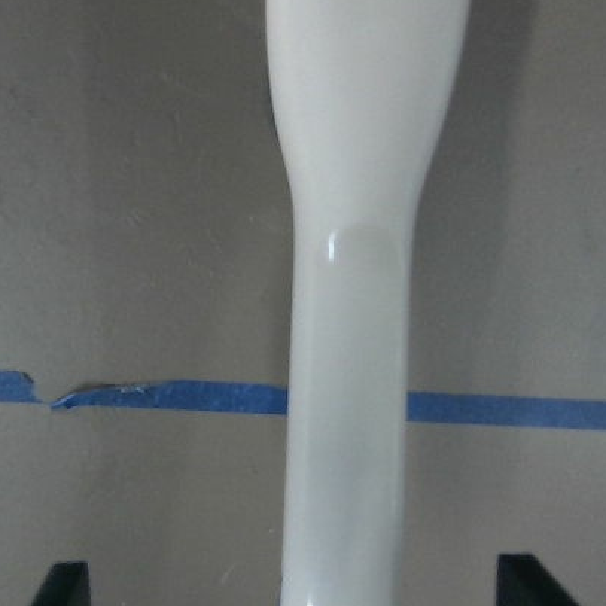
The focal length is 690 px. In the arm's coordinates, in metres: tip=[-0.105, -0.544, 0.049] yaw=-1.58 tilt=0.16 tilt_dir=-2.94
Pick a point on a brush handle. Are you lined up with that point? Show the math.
Brush handle: at (364, 40)
Spot straight below the gripper: (288, 575)
Gap right in the image ≈ 0.013 m
Gap up in the image ≈ 0.115 m
Image right, in the arm's axes = (cos(yaw), sin(yaw)) = (cos(-1.58), sin(-1.58)) = (-0.009, -1.000)
Image up, in the arm's axes = (-sin(yaw), cos(yaw)) = (1.000, -0.009)
Move = gap right × image right + gap up × image up = 0.013 × (-0.009, -1.000) + 0.115 × (1.000, -0.009) = (0.115, -0.014) m
Target = tip + move = (-0.105, -0.544) + (0.115, -0.014) = (0.010, -0.558) m
Distance to move = √(0.115² + (-0.014)²) = 0.116 m
Lined up (within 0.02 m)? 0.116 ≥ 0.02, so no
